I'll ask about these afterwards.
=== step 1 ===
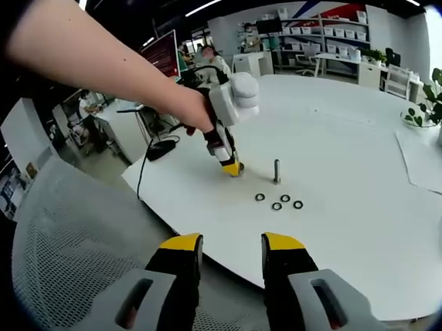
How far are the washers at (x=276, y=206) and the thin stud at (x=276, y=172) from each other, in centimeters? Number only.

6.7

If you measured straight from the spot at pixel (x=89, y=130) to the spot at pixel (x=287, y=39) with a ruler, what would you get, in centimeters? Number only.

611.6

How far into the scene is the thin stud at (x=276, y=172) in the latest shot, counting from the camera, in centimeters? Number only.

30.5

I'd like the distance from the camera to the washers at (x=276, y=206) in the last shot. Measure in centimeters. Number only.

28.1

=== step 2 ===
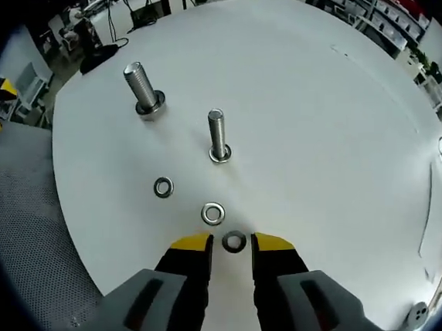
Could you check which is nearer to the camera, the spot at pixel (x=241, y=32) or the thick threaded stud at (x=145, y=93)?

thick threaded stud at (x=145, y=93)

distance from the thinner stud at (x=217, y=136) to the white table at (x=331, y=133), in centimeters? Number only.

13.5

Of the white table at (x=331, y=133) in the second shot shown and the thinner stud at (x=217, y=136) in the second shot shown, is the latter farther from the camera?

no

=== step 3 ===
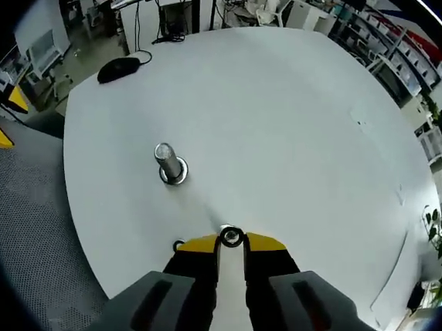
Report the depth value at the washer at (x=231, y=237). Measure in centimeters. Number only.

11.9

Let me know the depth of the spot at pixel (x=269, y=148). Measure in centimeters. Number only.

22.3

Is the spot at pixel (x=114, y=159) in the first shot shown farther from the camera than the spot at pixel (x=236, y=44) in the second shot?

yes

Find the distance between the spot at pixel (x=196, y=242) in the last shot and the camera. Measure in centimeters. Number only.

9.6

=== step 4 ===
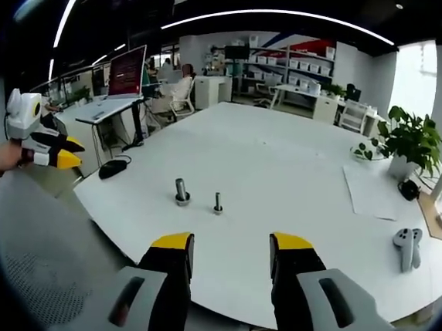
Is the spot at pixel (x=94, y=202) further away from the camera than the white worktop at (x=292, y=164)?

no

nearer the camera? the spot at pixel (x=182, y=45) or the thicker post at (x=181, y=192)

thicker post at (x=181, y=192)

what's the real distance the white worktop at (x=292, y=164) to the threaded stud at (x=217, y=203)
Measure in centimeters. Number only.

32.3

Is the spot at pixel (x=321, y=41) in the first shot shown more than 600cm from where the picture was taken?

no

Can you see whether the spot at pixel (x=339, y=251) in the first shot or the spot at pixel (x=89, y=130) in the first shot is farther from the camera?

spot at pixel (x=89, y=130) in the first shot

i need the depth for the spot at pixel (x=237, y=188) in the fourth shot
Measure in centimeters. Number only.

42.1

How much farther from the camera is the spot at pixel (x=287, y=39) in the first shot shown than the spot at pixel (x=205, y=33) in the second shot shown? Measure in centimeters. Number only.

353.5

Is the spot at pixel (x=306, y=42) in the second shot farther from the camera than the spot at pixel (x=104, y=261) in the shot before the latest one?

yes

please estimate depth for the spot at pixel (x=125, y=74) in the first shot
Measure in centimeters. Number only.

15.4

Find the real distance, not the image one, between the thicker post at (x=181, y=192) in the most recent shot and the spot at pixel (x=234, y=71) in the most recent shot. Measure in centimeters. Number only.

436.1

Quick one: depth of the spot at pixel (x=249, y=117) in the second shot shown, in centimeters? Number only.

16.1

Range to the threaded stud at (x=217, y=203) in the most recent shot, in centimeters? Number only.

34.0

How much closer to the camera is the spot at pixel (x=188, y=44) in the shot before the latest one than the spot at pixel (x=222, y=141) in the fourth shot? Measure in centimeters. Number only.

31.4

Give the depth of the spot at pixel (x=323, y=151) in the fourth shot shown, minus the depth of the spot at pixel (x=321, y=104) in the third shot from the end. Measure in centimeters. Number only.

43.6

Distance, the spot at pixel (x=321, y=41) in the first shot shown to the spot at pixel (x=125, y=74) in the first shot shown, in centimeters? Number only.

577.1

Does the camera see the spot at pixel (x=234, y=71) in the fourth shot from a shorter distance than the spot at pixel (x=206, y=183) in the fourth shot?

no

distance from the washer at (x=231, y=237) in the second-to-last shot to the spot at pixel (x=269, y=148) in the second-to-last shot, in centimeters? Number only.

14.6

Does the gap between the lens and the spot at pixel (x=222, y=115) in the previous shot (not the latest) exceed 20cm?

yes

